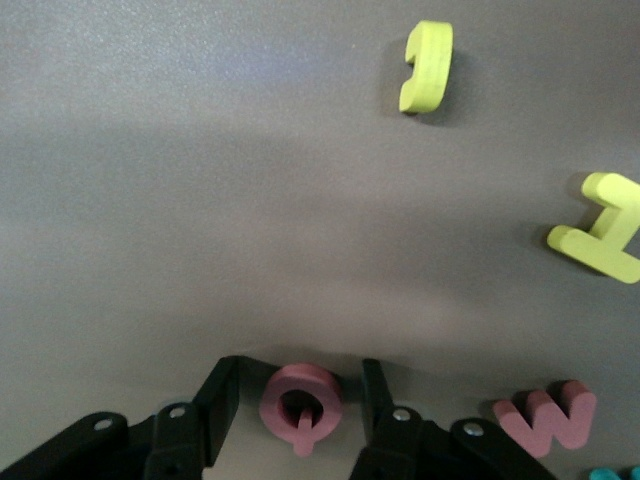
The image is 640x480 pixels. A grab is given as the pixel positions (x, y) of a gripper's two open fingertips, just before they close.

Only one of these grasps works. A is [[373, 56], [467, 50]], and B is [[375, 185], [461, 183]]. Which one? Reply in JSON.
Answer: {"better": "A", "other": "misses"}

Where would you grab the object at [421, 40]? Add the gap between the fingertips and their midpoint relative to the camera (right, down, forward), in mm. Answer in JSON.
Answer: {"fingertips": [[368, 70], [470, 76]], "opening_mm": 31, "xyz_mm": [30, -53, 119]}

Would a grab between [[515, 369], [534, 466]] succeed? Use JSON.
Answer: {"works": true}

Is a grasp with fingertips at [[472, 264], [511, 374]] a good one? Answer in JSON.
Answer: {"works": false, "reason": "misses"}

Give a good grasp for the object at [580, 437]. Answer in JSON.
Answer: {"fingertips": [[525, 367], [560, 463]]}

